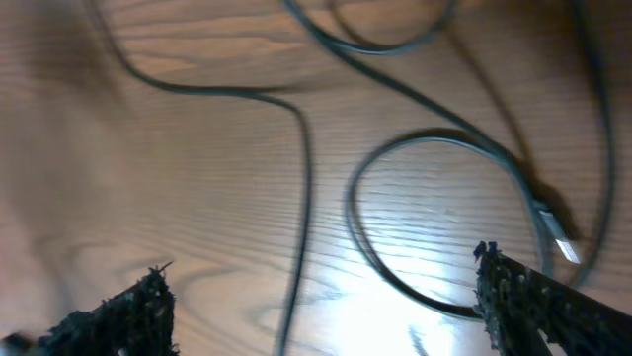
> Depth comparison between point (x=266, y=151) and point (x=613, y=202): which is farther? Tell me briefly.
The more distant is point (x=266, y=151).
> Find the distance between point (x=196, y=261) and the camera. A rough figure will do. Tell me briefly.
Depth: 31 centimeters.
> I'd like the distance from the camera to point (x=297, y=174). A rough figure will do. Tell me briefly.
Estimated at 24 centimeters.
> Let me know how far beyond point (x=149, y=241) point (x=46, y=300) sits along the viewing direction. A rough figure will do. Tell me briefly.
by 14 centimeters
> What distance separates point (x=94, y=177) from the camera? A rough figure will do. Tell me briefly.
Looks like 37 centimeters.
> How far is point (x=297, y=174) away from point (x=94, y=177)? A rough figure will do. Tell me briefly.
Close to 27 centimeters.
